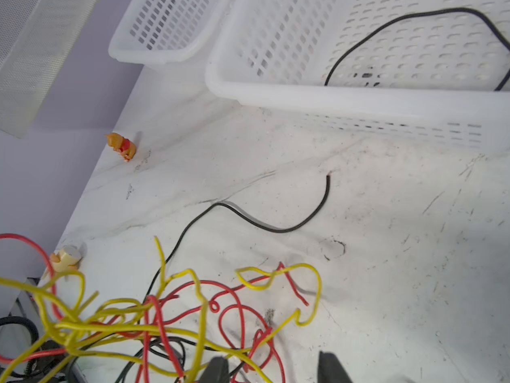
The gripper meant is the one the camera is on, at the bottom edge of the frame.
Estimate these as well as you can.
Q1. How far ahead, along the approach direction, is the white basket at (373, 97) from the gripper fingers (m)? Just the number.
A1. 0.094

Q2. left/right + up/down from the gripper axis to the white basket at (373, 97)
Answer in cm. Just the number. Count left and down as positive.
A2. (-5.7, -7.3)

